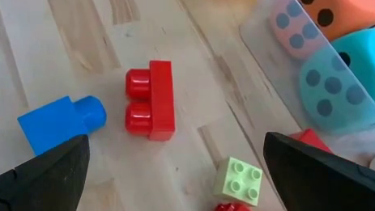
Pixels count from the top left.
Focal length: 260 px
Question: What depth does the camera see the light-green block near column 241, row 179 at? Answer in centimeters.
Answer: 22.2 centimeters

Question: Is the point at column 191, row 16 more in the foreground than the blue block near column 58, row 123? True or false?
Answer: false

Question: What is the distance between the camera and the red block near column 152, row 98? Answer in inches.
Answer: 8.3 inches

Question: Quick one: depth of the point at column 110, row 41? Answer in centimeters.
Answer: 25.1 centimeters

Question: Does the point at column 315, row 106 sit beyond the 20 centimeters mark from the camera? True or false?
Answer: true

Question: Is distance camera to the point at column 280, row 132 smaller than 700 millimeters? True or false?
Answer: true

